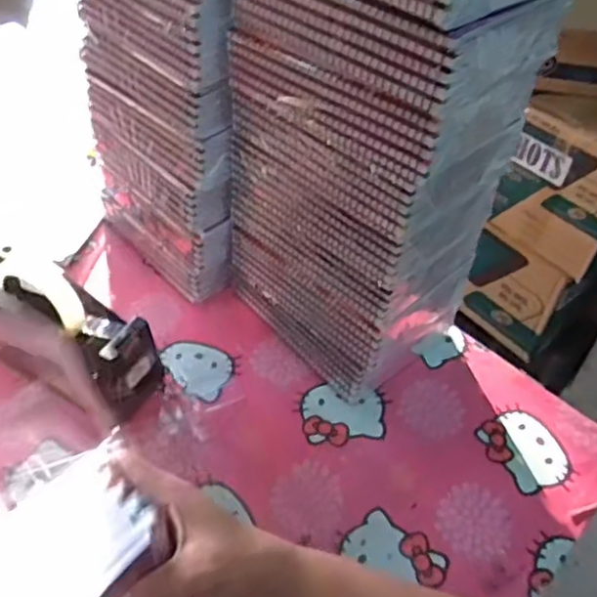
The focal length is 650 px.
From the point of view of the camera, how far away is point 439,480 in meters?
0.626

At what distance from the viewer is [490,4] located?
38.4 centimetres

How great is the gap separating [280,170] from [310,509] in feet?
0.965

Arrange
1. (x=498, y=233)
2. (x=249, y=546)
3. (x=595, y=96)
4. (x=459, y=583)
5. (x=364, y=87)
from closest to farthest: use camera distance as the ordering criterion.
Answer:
(x=249, y=546) < (x=364, y=87) < (x=459, y=583) < (x=595, y=96) < (x=498, y=233)

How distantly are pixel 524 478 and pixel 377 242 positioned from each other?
0.278 m

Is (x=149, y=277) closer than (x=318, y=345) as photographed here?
No

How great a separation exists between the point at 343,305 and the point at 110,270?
1.013 feet

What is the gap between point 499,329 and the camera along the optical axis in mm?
1622

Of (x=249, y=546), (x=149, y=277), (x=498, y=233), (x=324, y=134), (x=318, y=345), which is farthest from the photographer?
(x=498, y=233)

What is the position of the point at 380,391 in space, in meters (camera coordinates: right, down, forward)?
(0.083, 0.092, 0.683)

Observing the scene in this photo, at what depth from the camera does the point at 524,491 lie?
62.7 centimetres

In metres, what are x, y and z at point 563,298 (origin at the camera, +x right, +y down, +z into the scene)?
(0.590, -0.005, 1.503)

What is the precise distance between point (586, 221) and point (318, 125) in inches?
38.81

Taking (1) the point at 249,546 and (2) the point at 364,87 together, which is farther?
(2) the point at 364,87

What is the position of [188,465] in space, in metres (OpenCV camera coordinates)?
(-0.102, 0.152, 0.614)

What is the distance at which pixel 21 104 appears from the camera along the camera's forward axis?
0.984 meters

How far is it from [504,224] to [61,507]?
4.244 ft

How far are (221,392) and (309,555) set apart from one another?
0.997 ft

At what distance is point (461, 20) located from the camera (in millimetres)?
375

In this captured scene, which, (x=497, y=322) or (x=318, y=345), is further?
(x=497, y=322)

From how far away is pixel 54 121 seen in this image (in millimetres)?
956

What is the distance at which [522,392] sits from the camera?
0.699 meters

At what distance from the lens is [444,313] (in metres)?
0.710
